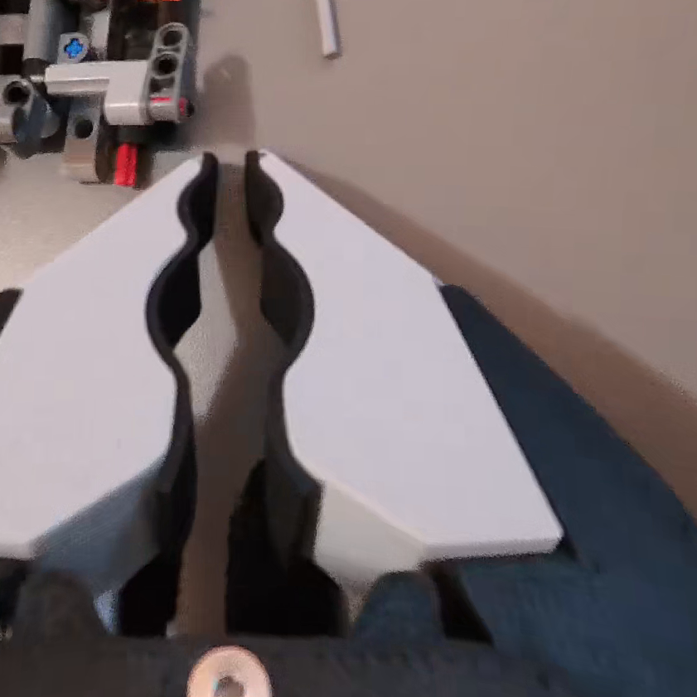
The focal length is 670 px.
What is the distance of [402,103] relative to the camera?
0.147 m

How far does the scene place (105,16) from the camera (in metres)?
0.140

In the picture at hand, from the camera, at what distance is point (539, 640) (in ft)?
0.212

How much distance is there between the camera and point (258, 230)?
5.53 inches

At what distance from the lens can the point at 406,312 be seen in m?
0.094

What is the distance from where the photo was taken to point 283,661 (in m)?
0.056

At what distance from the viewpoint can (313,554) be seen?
0.080m

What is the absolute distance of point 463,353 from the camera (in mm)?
89

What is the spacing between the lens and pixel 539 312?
0.146m
